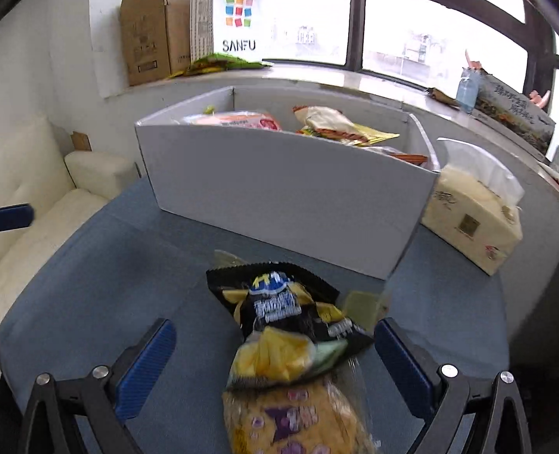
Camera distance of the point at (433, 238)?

Around 0.259 metres.

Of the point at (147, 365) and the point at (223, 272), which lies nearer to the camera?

The point at (147, 365).

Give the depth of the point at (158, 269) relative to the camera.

Around 0.217 metres.

